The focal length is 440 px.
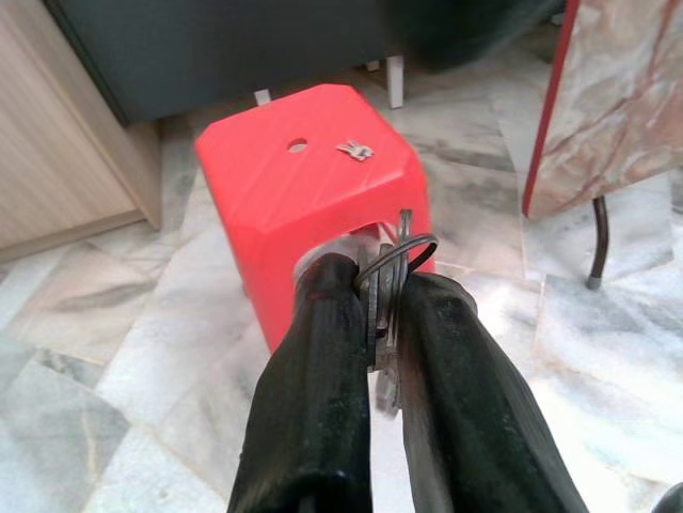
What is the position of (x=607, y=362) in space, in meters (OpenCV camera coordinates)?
(0.504, 0.203, 0.828)

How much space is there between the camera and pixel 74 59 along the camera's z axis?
36.65 inches

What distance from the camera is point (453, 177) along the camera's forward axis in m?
1.167

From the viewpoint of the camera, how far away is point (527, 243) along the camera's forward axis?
3.337ft

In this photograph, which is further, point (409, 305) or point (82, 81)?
point (82, 81)

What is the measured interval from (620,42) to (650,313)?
1.936ft

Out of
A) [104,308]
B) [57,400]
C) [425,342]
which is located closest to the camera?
[425,342]

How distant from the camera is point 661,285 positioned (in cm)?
91.6

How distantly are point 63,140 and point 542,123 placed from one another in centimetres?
92.6

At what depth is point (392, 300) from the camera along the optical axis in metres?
0.087

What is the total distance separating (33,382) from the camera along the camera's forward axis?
936mm

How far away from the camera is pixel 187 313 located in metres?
0.993

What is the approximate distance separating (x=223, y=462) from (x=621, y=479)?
0.678 m

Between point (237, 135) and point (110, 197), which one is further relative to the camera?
point (110, 197)

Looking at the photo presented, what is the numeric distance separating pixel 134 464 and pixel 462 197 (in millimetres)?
935

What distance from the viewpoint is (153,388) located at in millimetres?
893

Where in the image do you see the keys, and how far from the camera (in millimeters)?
(394, 268), 85 millimeters

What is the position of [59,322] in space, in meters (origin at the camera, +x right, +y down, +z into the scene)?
(-0.676, 0.155, 1.023)
